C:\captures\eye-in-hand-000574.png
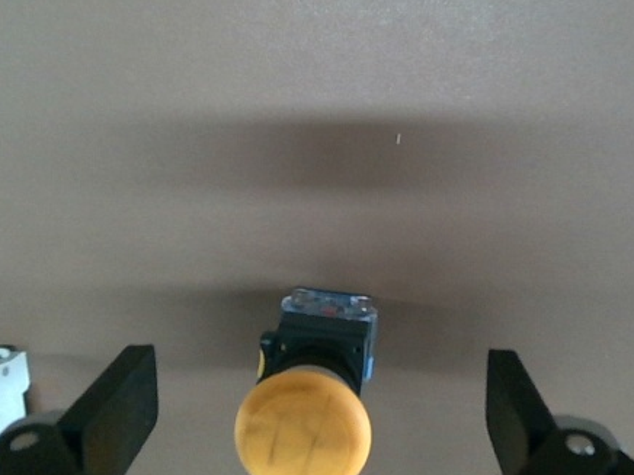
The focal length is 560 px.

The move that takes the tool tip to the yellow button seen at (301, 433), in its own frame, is 0.3 inches to the left, 0.7 inches down and 0.3 inches back.
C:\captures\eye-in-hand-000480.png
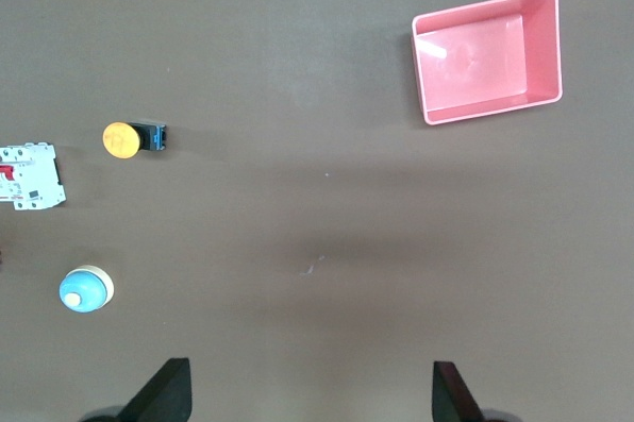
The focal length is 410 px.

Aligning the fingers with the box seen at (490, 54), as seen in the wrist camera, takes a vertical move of 8.6 inches up.
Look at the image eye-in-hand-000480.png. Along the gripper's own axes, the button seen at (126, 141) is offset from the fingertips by 8.8 inches to the left, 4.5 inches up and 11.8 inches forward.
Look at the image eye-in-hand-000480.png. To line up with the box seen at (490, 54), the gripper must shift right.
